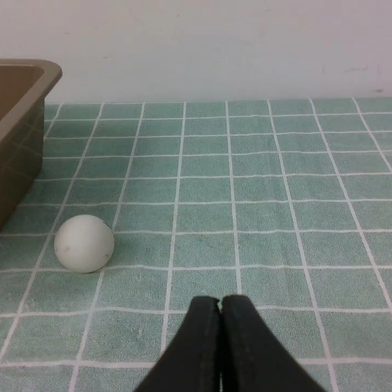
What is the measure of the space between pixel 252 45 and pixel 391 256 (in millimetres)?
296

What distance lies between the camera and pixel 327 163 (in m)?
0.47

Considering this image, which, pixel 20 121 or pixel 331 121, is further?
pixel 331 121

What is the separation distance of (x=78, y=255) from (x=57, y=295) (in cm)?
3.2

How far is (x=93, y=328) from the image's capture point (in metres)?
0.32

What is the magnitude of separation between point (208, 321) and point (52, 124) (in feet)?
1.63

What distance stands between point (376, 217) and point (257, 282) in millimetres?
124

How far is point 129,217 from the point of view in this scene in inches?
16.16

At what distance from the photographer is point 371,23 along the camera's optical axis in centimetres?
53.3

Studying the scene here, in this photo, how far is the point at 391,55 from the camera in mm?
553

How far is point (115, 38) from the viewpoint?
0.55m

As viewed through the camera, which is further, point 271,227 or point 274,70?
point 274,70

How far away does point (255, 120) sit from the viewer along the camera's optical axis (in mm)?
541

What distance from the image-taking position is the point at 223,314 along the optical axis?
10.3cm

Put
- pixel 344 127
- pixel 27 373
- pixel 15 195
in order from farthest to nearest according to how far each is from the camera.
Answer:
pixel 344 127, pixel 15 195, pixel 27 373

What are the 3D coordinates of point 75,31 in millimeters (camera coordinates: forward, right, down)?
(545, -131, -179)

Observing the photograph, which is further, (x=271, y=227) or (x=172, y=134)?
(x=172, y=134)

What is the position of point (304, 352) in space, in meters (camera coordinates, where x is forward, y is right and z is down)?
(0.292, 0.065, 0.093)

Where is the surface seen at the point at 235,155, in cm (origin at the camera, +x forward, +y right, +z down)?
(48.4, 3.8, -3.9)

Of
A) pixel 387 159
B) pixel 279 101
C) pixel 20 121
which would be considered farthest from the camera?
pixel 279 101

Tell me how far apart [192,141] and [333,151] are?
0.14 m

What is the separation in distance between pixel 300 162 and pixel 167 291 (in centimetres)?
20.2

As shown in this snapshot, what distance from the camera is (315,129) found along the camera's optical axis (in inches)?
20.45
